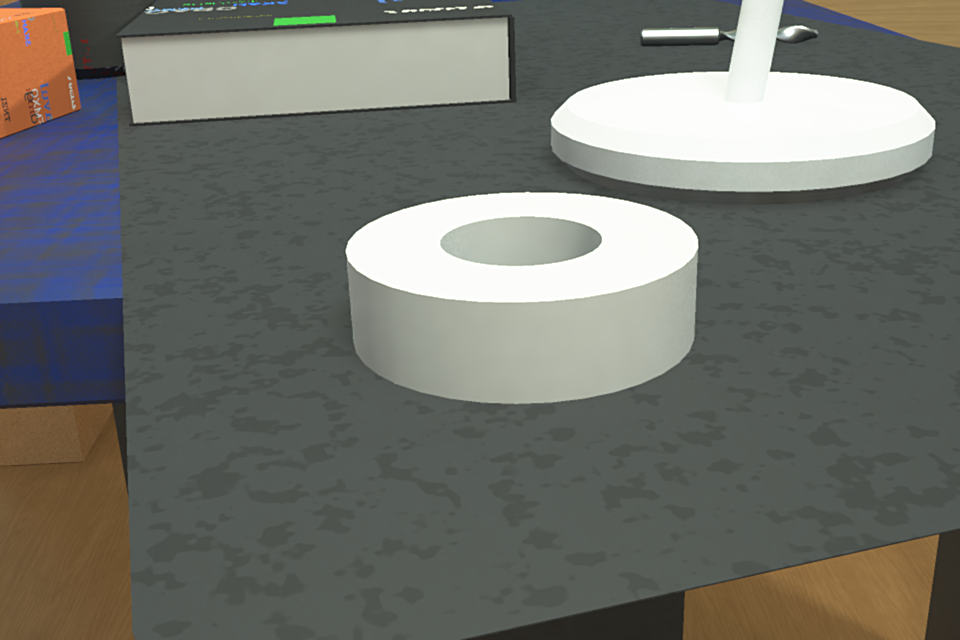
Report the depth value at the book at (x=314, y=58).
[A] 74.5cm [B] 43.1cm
[B]

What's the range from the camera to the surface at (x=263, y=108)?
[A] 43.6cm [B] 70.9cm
[A]

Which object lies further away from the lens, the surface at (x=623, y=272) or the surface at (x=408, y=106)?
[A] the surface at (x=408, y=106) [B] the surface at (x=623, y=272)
[A]

